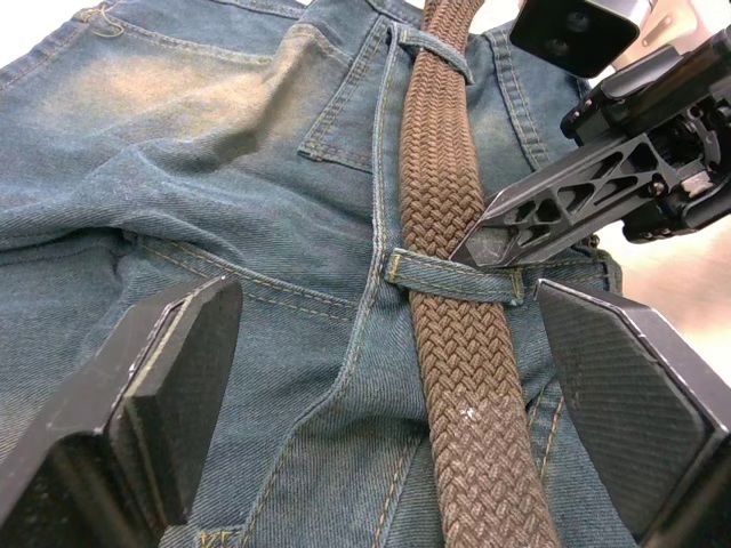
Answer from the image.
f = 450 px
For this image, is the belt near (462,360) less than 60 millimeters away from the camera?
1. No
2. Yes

1.

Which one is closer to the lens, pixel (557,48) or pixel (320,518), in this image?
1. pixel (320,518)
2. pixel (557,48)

1.

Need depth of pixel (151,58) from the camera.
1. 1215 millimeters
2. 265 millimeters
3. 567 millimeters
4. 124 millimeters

2.

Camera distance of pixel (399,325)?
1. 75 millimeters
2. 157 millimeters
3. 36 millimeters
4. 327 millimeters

2.

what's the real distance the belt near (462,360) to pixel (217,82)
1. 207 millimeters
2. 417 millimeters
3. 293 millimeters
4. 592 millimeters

1.

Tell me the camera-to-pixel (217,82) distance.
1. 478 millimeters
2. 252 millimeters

2.

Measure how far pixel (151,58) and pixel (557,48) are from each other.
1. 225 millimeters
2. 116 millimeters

1.

